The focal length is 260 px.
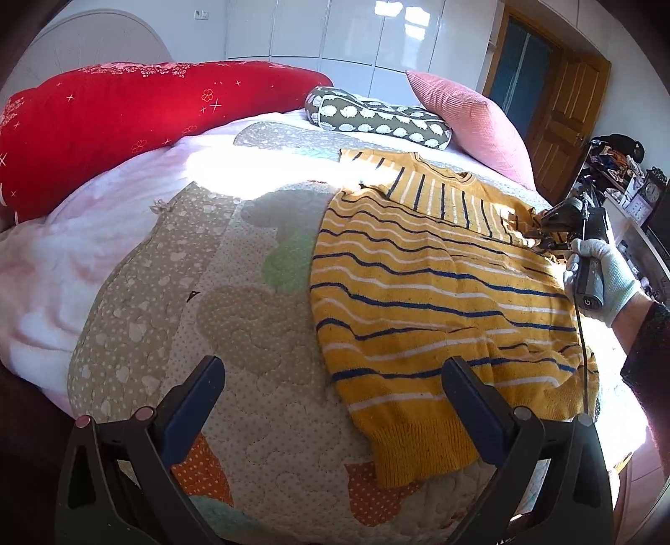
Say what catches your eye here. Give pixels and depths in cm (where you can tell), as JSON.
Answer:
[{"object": "red bolster", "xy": [125, 113]}, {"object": "patchwork quilt", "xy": [234, 302], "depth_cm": 19.9}, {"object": "grey patterned pillow", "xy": [377, 118], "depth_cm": 55.6}, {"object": "wooden door", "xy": [561, 113]}, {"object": "pink pillow", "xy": [473, 118], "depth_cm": 45.1}, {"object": "yellow sweater", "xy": [427, 289], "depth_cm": 23.3}]

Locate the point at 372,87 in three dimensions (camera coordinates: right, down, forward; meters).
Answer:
(0.310, -1.543, 1.597)

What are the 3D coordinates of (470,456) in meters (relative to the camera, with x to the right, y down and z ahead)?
(0.093, 0.118, 0.126)

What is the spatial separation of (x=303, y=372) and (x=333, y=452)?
59mm

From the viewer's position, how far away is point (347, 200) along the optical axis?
0.328m

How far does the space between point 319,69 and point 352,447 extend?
2.257 m

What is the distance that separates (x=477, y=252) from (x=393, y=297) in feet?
0.512

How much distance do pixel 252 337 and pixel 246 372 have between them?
29mm

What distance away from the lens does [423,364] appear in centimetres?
17.0

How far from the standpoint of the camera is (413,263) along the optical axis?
0.843 feet

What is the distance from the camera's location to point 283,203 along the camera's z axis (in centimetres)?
31.7

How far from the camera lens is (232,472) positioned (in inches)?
4.56

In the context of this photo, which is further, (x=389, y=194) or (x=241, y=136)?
(x=241, y=136)

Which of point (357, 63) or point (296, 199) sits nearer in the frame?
point (296, 199)

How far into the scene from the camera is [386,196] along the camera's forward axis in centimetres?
33.7

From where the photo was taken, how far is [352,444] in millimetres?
141

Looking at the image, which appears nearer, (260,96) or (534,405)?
(534,405)

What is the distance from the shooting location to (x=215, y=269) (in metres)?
0.222
